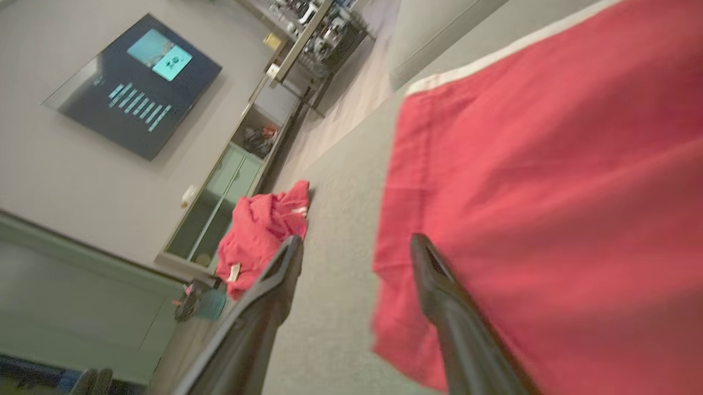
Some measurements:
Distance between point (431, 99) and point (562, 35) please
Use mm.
~100 mm.
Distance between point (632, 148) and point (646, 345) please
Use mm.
~80 mm.
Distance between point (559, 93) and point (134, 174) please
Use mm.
~2433 mm.
